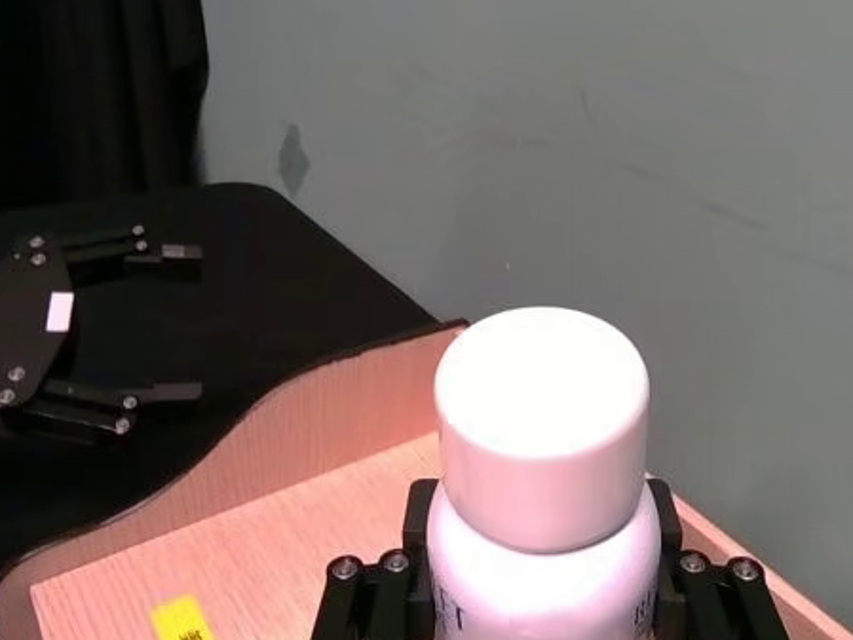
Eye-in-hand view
1. Give me the depth of the white cap. [cm] Answer in a sentence.
The white cap has a depth from the camera of 12.1 centimetres.
2. 5 centimetres wide hole, the white cap pass or not
Return a boolean.
True
